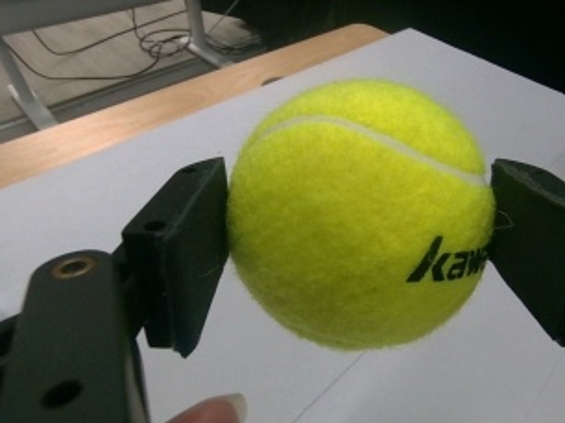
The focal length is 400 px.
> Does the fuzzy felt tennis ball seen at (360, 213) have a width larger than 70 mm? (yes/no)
No
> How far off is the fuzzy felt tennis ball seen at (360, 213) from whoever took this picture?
The camera is 6.6 cm from the fuzzy felt tennis ball seen at (360, 213).
